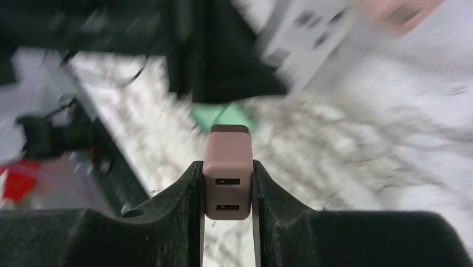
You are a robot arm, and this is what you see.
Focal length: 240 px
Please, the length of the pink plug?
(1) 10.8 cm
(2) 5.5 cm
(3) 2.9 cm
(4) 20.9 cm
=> 2
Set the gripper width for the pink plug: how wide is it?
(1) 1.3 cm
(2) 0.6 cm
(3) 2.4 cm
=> 3
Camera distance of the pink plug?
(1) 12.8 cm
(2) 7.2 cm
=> 1
